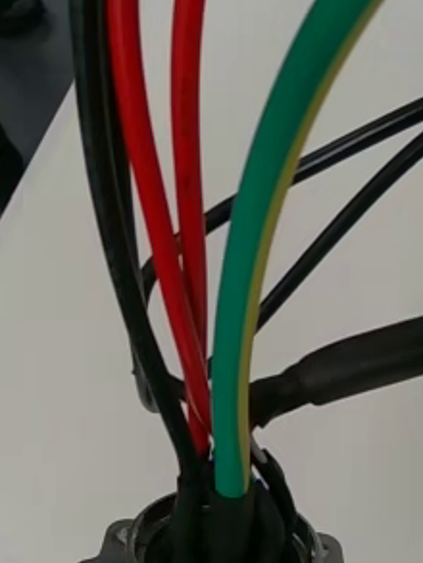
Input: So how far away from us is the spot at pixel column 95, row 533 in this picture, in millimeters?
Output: It's 327 millimeters away.
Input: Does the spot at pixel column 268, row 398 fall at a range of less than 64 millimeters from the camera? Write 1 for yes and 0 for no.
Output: 0
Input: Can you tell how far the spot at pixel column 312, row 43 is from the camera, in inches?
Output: The depth is 2.4 inches.
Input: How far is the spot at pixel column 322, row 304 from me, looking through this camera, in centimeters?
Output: Somewhere near 35.2 centimeters.
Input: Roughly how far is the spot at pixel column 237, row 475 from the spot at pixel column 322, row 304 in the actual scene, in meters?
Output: Close to 0.264 meters.
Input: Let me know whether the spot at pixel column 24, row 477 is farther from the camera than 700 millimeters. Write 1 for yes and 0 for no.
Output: 0
